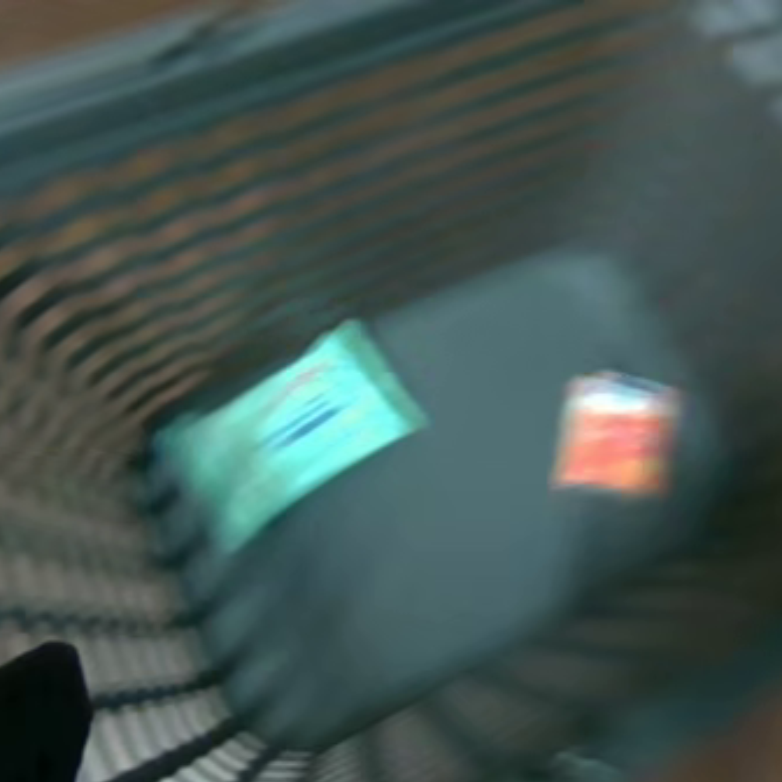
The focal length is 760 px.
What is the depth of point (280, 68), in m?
0.275
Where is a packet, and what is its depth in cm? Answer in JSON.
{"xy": [329, 410], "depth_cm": 47.9}
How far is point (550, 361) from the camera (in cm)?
52.0
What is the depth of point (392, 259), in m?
0.435
